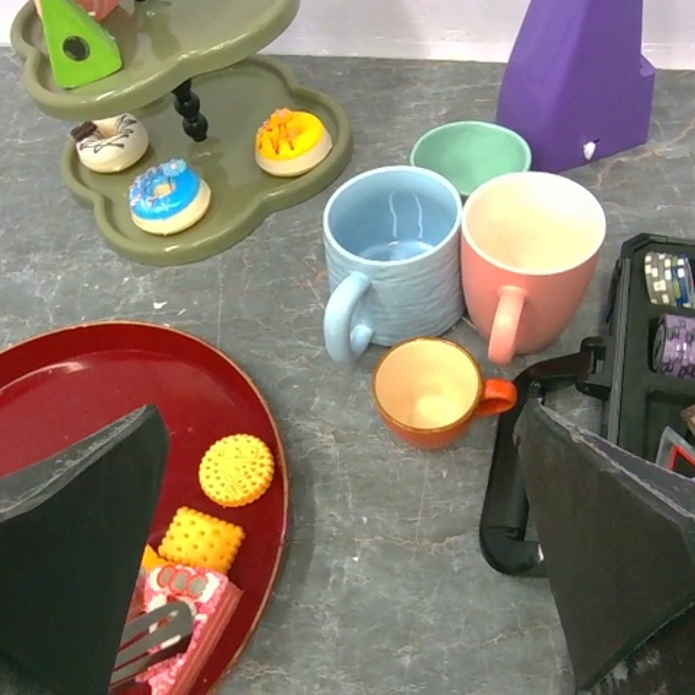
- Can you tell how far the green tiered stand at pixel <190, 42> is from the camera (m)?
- The depth is 0.443m.
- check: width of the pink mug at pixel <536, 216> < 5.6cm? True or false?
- false
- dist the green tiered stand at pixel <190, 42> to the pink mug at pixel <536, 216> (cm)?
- 27.2cm or so.
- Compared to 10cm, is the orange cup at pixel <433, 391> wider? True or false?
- false
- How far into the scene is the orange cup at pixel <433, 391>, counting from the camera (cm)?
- Roughly 36.9cm.
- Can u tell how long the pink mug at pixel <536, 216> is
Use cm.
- I'd say 11.2cm.
